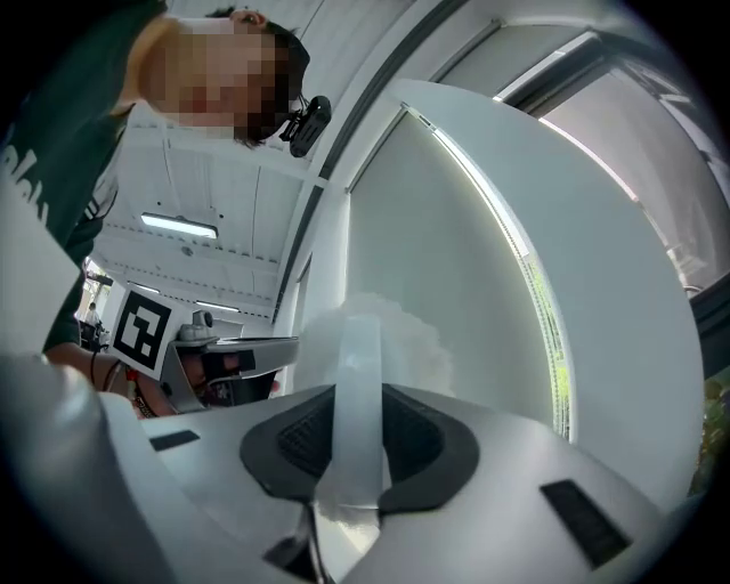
**Question:** What's the front-to-back distance from pixel (494, 273) to pixel (280, 289), relative to the camera? Measure in millimetres. Answer in a sentence.
**Answer:** The depth gap between pixel (494, 273) and the farther pixel (280, 289) is 2698 mm.

**Question:** How far would I have to move to get from pixel (342, 163) to pixel (280, 289) in a straight line? Measure in millimetres. Answer in a sentence.
**Answer:** The vector from pixel (342, 163) to pixel (280, 289) has a length of 2527 mm.

**Question:** How far does pixel (462, 334) lie from the point of view of this shot? Measure in millimetres. Tell me briefly.
**Answer:** Looking through the camera, pixel (462, 334) is about 327 mm away.

**Question:** Looking at this photo, what's the depth of pixel (503, 222)? Measure in millimetres. Tell me briefly.
**Answer:** The camera sees pixel (503, 222) at a depth of 281 mm.

**Question:** Is it more than 2000 mm from the camera to pixel (234, 308)? Write 1 for yes and 0 for no.
**Answer:** 1

